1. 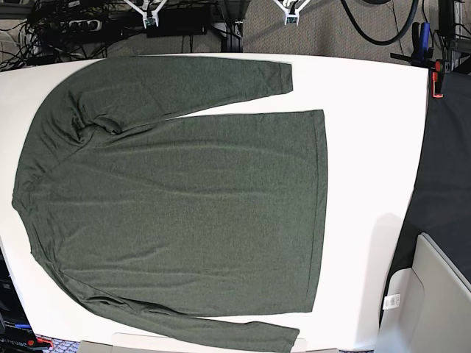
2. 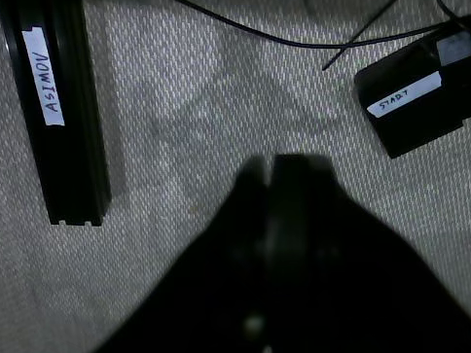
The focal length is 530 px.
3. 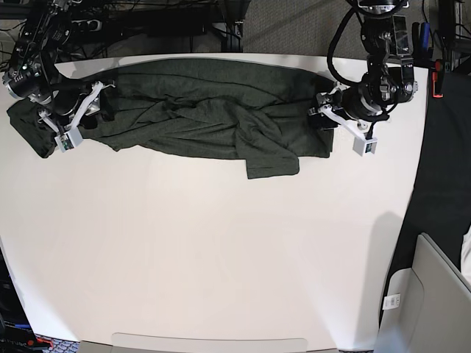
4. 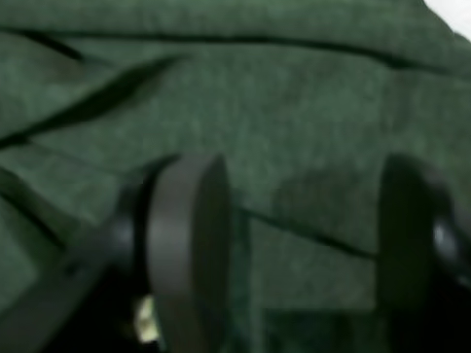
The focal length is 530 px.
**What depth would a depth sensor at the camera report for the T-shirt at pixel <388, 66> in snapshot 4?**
approximately 15cm

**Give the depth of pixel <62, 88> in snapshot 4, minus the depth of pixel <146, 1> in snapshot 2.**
-36cm

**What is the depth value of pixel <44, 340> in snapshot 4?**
approximately 7cm

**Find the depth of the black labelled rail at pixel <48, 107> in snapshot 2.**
approximately 55cm

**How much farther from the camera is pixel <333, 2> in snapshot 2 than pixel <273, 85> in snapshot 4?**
37cm

